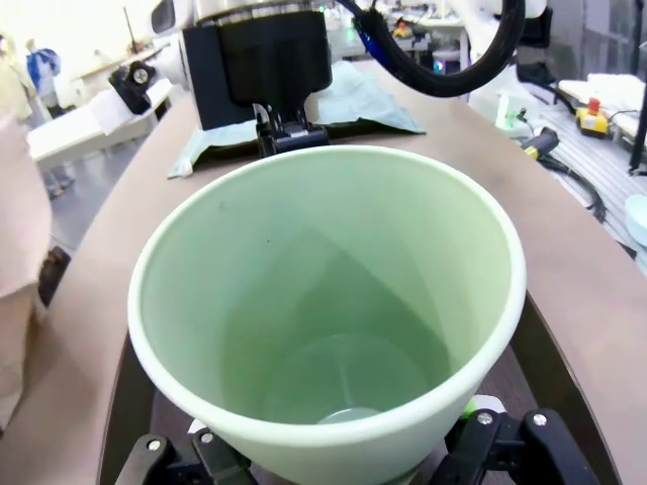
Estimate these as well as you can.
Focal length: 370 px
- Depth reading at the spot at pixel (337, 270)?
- Roughly 14.2 cm.
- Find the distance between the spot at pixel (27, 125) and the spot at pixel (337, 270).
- Roughly 388.5 cm.
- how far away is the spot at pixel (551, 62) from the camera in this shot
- Roughly 286.2 cm.
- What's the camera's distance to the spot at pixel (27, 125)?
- Roughly 255.8 cm.
